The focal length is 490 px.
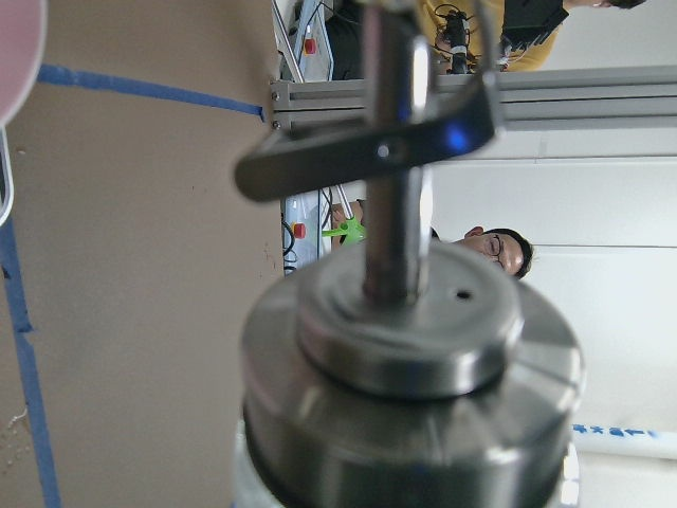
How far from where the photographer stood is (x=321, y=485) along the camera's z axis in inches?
3.92

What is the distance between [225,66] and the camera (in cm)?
46.8

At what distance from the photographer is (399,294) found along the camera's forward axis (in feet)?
0.389

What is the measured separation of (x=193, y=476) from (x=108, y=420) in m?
0.139

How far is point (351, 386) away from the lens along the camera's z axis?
0.106 m

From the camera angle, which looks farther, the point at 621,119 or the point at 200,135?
the point at 621,119

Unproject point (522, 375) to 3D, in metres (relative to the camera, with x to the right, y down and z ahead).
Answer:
(0.041, 0.028, 0.110)

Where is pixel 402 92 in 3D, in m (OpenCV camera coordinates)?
(0.014, -0.035, 0.106)

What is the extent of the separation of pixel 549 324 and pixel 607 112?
0.459 m

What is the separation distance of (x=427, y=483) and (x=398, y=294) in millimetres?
43

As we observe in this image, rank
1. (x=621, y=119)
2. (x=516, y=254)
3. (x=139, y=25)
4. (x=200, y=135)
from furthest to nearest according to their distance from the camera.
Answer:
(x=516, y=254), (x=621, y=119), (x=200, y=135), (x=139, y=25)

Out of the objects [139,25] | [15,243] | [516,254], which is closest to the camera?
[15,243]

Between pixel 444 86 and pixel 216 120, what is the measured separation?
0.797 ft

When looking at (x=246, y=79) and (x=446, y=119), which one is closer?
(x=446, y=119)

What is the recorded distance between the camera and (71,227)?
28.1 cm

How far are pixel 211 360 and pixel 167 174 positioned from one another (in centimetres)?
17.7

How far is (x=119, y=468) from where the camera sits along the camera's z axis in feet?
1.065

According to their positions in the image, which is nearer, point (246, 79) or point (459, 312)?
point (459, 312)

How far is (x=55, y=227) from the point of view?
268 mm

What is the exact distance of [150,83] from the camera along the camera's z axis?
0.351 meters

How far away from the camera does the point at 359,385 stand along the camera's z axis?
105 millimetres

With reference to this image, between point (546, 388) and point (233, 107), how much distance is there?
44.2 centimetres

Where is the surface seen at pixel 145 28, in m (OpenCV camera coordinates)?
(-0.137, -0.158, 0.344)
